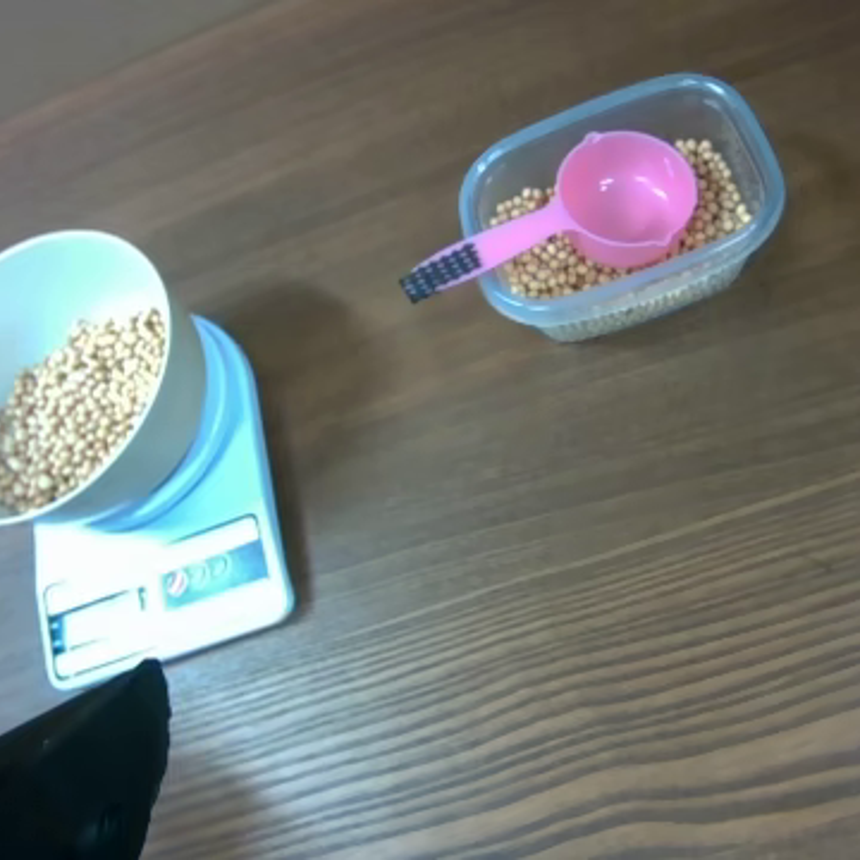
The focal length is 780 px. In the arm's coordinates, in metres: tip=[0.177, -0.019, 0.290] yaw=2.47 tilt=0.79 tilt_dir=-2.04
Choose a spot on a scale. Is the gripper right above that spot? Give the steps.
Scale: at (158, 574)
Where the gripper would land: (666, 709)
Error right in the image ~ -0.282 m
Error up in the image ~ 0.069 m
Image right, in the arm's axes = (cos(yaw), sin(yaw)) = (cos(2.47), sin(2.47)) = (-0.783, 0.622)
Image up, in the arm's axes = (-sin(yaw), cos(yaw)) = (-0.622, -0.783)
Move = error right * image right + error up * image up = -0.282 * (-0.783, 0.622) + 0.069 * (-0.622, -0.783) = (0.178, -0.229) m
New position = tip + move = (0.177, -0.019) + (0.178, -0.229) = (0.355, -0.248) m
Length of the move = sqrt(0.178**2 + (-0.229)**2) = 0.290 m
Lined up (within 0.02 m)? 0.290 >= 0.02, so no
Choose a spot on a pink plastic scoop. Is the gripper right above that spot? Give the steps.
Pink plastic scoop: at (627, 182)
Where the gripper would land: (666, 709)
Error right in the image ~ -0.007 m
Error up in the image ~ 0.281 m
Image right, in the arm's axes = (cos(yaw), sin(yaw)) = (cos(2.47), sin(2.47)) = (-0.783, 0.622)
Image up, in the arm's axes = (-sin(yaw), cos(yaw)) = (-0.622, -0.783)
Move = error right * image right + error up * image up = -0.007 * (-0.783, 0.622) + 0.281 * (-0.622, -0.783) = (-0.169, -0.224) m
New position = tip + move = (0.177, -0.019) + (-0.169, -0.224) = (0.008, -0.243) m
Length of the move = sqrt((-0.169)**2 + (-0.224)**2) = 0.281 m
Lined up (within 0.02 m)? 0.281 >= 0.02, so no
